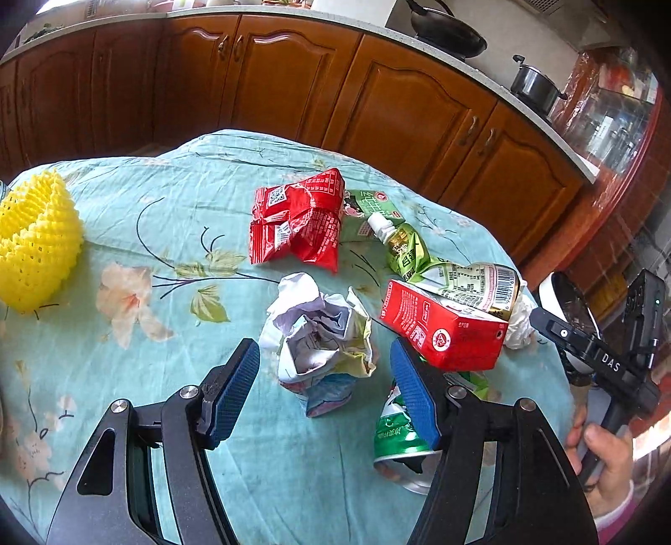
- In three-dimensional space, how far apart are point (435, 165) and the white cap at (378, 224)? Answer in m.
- Around 0.701 m.
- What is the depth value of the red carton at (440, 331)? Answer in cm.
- It's roughly 12.0 cm from the lens.
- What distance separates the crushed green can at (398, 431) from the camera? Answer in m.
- Roughly 0.106 m.
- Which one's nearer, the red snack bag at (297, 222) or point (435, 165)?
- That's the red snack bag at (297, 222).
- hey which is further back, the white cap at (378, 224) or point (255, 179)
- Point (255, 179) sits farther back.
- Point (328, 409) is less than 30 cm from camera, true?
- yep
